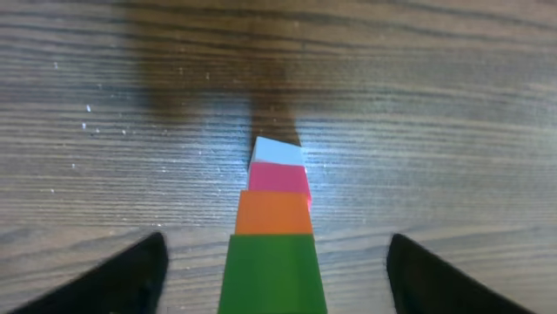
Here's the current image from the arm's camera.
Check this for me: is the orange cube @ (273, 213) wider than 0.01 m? Yes
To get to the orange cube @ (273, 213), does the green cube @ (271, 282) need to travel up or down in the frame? Up
